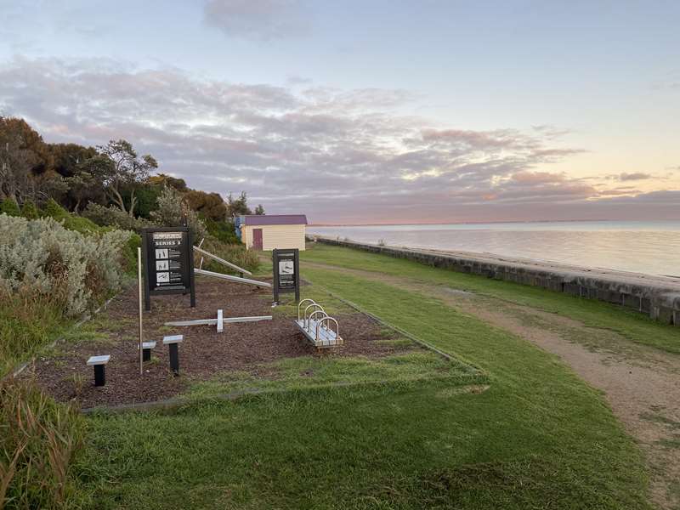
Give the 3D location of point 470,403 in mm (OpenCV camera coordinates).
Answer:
(1348, 1533, 4535)

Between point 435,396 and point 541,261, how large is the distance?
2601cm

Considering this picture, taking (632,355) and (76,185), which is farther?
(76,185)

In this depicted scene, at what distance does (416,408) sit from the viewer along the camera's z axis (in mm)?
4363

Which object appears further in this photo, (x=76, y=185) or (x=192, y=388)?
(x=76, y=185)

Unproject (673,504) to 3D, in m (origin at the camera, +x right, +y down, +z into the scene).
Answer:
(2.34, 1.75, 3.07)

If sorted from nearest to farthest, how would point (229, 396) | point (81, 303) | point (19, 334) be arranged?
point (229, 396) < point (19, 334) < point (81, 303)

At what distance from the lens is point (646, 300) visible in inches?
397

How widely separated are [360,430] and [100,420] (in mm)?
2338

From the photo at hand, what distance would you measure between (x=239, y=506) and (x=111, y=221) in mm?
30437

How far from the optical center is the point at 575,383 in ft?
17.8

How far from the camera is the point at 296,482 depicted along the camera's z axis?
3.15 metres

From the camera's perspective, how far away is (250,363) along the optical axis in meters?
5.70

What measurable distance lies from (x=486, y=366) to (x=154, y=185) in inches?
1939

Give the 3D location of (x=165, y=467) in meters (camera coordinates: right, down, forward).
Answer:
(-1.31, 1.60, 3.29)

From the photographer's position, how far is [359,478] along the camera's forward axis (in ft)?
10.5

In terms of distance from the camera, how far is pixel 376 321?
8.11 m

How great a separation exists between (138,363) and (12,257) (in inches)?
162

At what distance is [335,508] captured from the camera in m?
2.90

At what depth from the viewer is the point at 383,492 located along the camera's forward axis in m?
3.06

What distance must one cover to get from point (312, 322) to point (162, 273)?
14.9ft

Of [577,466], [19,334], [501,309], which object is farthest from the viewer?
[501,309]

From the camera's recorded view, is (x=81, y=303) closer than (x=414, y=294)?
Yes
